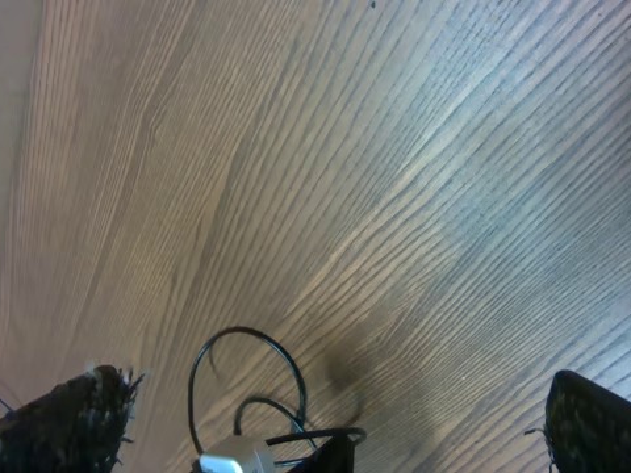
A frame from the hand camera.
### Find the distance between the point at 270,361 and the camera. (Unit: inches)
I'd estimate 16.7 in.

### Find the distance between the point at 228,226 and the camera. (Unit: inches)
I'd estimate 15.5 in.

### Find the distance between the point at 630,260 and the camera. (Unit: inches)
I'd estimate 9.7 in.

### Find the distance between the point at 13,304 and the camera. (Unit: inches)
I'd estimate 25.5 in.

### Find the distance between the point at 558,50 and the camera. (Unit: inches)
I'd estimate 9.1 in.

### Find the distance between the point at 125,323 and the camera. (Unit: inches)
I'd estimate 20.6 in.

